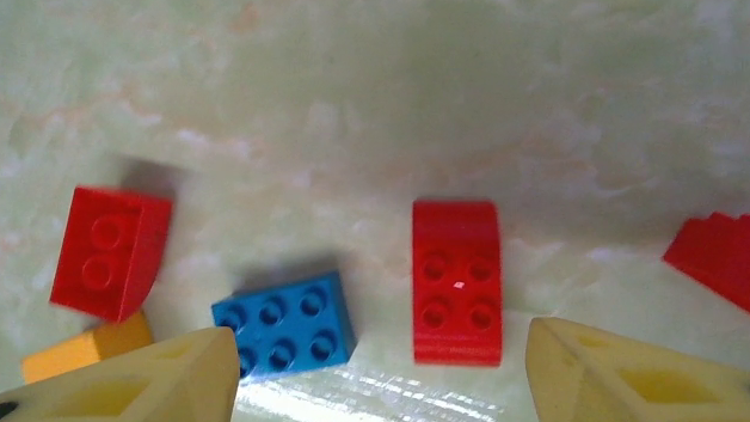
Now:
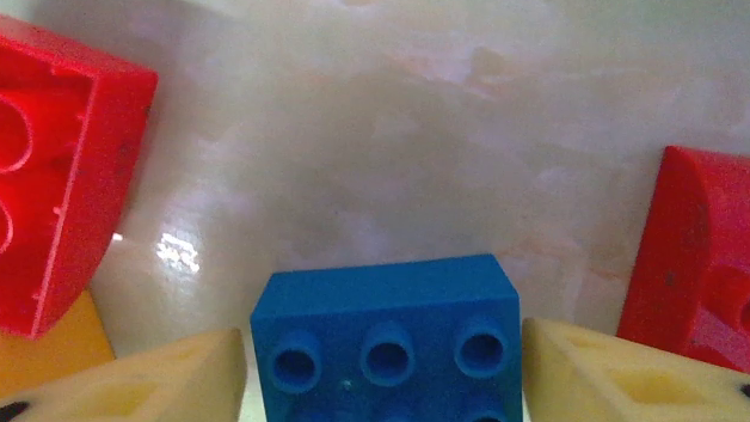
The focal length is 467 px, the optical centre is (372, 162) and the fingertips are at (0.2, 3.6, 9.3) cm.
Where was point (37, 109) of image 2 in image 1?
[122, 222]
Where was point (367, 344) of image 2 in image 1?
[258, 309]
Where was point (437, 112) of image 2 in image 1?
[298, 202]
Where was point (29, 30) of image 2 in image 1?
[119, 190]
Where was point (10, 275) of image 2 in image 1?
[109, 296]
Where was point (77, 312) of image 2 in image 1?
[137, 322]
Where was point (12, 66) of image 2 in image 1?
[112, 205]
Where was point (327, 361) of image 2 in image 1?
[243, 321]
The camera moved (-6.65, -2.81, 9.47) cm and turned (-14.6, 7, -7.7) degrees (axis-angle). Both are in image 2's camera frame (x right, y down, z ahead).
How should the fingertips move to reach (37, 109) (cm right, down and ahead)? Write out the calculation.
In image 1: (122, 222)
Lens distortion: too large to triangulate
Depth: about 7.3 cm
Right of the camera = (x - centre x) * depth / focal length = (37 - 372) * 7.3 / 467 = -5.2 cm
Down from the camera = (y - centre y) * depth / focal length = (109 - 162) * 7.3 / 467 = -0.8 cm
From the fingertips = (right, down, depth) - fingertips = (-5.2, -0.8, 7.3) - (0.2, 3.6, 9.3) = (-5.4, -4.4, -2.0) cm
Between the fingers? no
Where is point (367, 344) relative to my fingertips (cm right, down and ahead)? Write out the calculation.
In image 1: (258, 309)
Lens distortion: small
Corrected for the turn = (258, 309) rotated by (14.6, -7, 7.7) degrees = (191, 169)
Parallax in x = 191 - 367 = -176 px
Pixels from centre = 191 - 372 = -181 px
Depth = (focal length * move right - pixels from centre * move ahead) / parallax = (467 * (-6.65) - (-181) * 9.47) / (-176) = (-3105.55 - (-1714.07)) / (-176) = -1391.48 / (-176) = 7.9 cm
Right of the camera = (x - centre x) * depth / focal length = (367 - 372) * 7.9 / 467 = -0.1 cm
Down from the camera = (y - centre y) * depth / focal length = (344 - 162) * 7.9 / 467 = 3.1 cm
From the fingertips = (right, down, depth) - fingertips = (-0.1, 3.1, 7.9) - (0.2, 3.6, 9.3) = (-0.3, -0.5, -1.4) cm
Between the fingers? maybe
